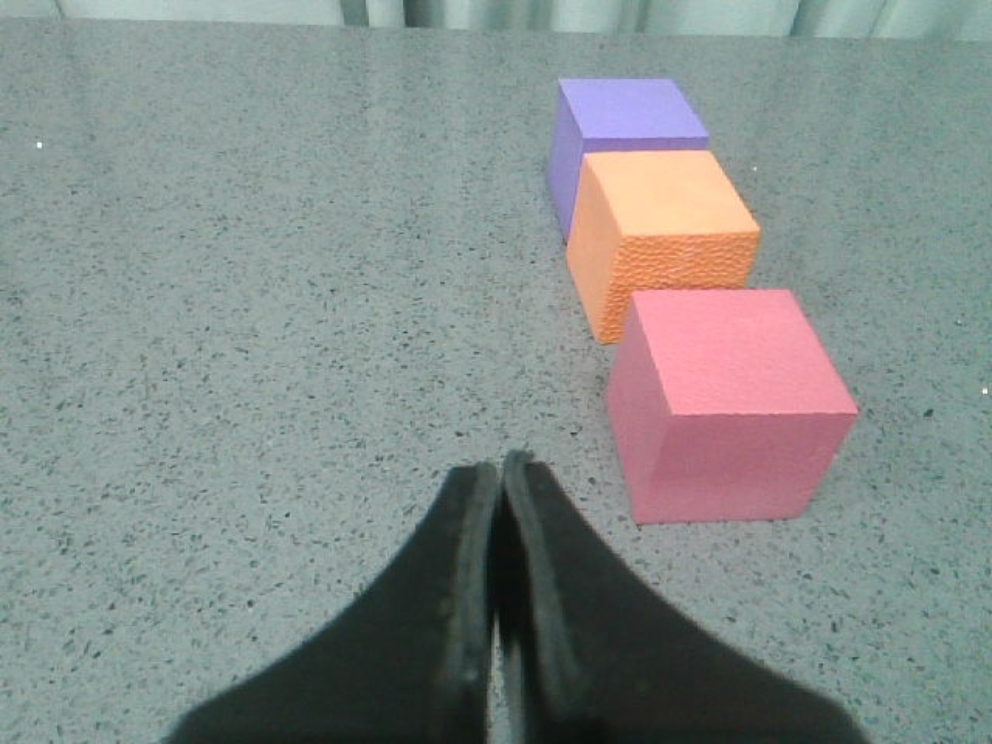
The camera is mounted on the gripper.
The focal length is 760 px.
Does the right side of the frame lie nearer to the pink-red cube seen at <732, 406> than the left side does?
Yes.

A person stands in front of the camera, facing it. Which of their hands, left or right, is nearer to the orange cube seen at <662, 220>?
Left.

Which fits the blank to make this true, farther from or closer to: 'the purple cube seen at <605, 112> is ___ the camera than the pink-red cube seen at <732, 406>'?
Farther from.

